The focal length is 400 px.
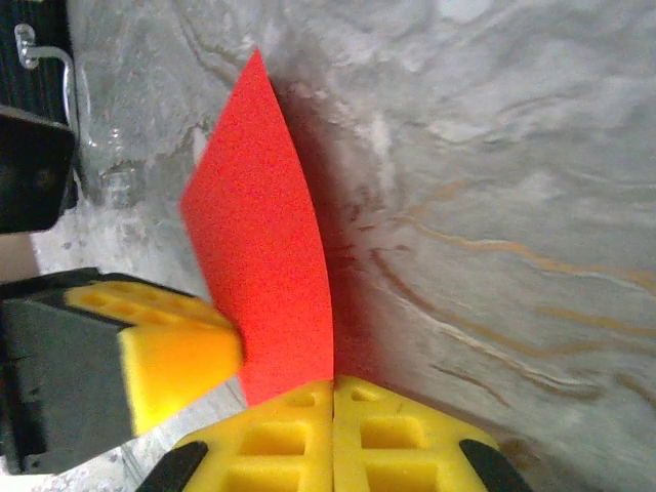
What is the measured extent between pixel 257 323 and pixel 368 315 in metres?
0.049

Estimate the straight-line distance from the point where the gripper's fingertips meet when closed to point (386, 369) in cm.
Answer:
1.6

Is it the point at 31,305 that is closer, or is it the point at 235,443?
the point at 235,443

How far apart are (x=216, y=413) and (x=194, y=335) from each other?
107 mm

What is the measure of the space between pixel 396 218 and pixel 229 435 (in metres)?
0.055

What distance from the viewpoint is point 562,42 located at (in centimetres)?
5.8

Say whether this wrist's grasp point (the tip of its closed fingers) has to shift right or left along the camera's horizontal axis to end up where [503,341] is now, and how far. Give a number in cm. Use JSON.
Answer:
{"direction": "right", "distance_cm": 3.2}

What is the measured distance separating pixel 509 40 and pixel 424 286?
4.9cm

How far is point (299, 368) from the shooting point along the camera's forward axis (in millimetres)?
122

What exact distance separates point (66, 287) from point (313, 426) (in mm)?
129

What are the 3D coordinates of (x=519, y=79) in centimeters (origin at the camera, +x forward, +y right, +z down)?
(6.4, 3.1, -2.7)

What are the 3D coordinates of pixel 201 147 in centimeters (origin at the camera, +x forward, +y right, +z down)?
(17.0, -5.4, -4.2)

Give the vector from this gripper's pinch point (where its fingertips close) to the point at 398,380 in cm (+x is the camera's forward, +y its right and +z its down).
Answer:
(0.6, 1.6, -0.2)

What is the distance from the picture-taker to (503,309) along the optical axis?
0.241 ft

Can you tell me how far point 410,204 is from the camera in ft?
0.283

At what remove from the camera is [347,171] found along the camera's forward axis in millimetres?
100

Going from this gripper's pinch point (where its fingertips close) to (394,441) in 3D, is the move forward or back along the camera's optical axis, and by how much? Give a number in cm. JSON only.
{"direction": "back", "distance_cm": 2.1}

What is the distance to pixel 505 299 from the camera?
2.86 inches

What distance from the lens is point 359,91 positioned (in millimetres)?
92

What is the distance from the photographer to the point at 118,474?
0.640 m

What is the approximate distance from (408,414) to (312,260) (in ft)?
0.163

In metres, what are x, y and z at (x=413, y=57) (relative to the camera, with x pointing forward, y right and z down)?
(0.079, 0.017, -0.037)

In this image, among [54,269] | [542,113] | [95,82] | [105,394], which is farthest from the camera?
[54,269]

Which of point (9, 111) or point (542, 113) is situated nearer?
point (542, 113)

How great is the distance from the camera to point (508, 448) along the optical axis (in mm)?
78

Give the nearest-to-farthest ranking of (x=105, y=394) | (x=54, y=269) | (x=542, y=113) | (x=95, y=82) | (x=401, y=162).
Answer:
(x=542, y=113) → (x=401, y=162) → (x=105, y=394) → (x=95, y=82) → (x=54, y=269)

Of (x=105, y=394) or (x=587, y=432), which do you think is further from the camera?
(x=105, y=394)
